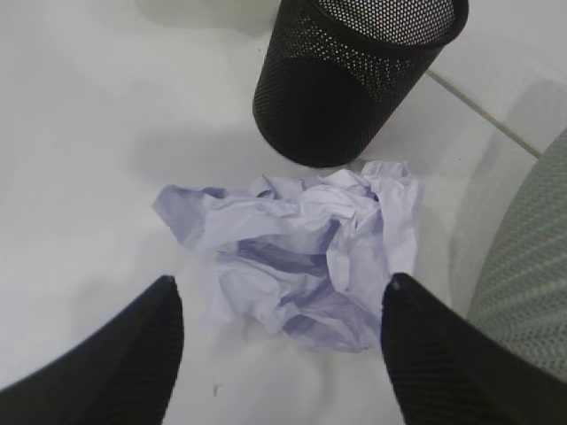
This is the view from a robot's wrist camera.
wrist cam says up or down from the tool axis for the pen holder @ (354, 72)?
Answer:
up
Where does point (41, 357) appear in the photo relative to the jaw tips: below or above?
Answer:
below
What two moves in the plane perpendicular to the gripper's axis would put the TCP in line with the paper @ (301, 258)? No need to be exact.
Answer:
1cm right, then 4cm down
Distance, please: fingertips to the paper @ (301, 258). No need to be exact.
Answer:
roughly 8cm
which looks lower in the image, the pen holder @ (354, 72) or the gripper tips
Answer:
the gripper tips
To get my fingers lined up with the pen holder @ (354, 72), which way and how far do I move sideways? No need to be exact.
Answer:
3cm right
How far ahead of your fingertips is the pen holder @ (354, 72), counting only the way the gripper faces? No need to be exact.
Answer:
roughly 9cm
